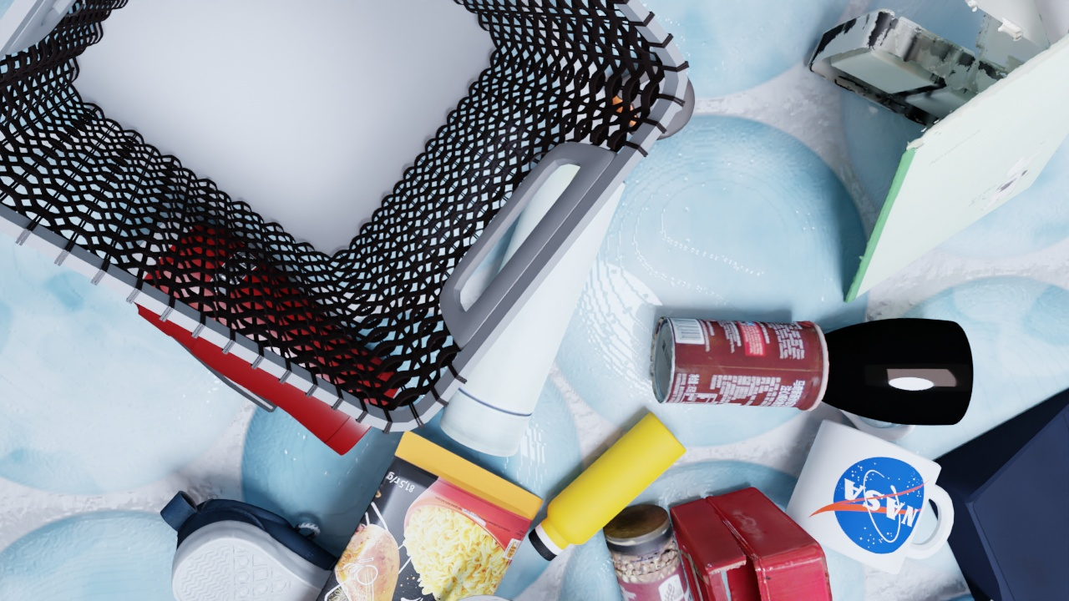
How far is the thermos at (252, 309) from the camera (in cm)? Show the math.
Edge pixels: (150, 266), (365, 433)
Actual size across the view: about 20.3 cm
Apparent size = sqrt((365 - 150)^2 + (433 - 266)^2) = 272 px
Focal length: about 770 px
Distance = focal length * actual size / apparent size = 770 * 20.3 / 272 = 57.5 cm
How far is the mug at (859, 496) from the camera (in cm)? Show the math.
Edge pixels: (802, 469), (950, 533)
Actual size across the view: about 12.9 cm
Apparent size = sqrt((950 - 802)^2 + (533 - 469)^2) = 161 px
Distance = focal length * actual size / apparent size = 770 * 12.9 / 161 = 61.7 cm
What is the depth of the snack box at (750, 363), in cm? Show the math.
Edge pixels: (651, 359), (829, 364)
Actual size across the view: about 14.0 cm
Apparent size = sqrt((829 - 651)^2 + (364 - 359)^2) = 178 px
Distance = focal length * actual size / apparent size = 770 * 14.0 / 178 = 60.6 cm
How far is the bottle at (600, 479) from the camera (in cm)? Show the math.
Edge pixels: (536, 550), (669, 430)
Actual size across the view: about 14.6 cm
Apparent size = sqrt((669 - 536)^2 + (550 - 430)^2) = 179 px
Distance = focal length * actual size / apparent size = 770 * 14.6 / 179 = 62.8 cm
